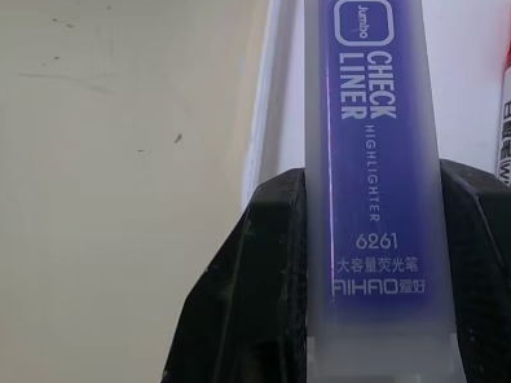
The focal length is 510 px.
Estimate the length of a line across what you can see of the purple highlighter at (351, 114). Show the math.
Physical size ~ 2.4 cm
Endpoints: (307, 116), (432, 113)
Size in pixels = sqrt((432 - 307)**2 + (116 - 113)**2) = 125 px
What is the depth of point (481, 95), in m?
0.150
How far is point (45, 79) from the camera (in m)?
0.142
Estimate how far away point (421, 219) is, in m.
0.086
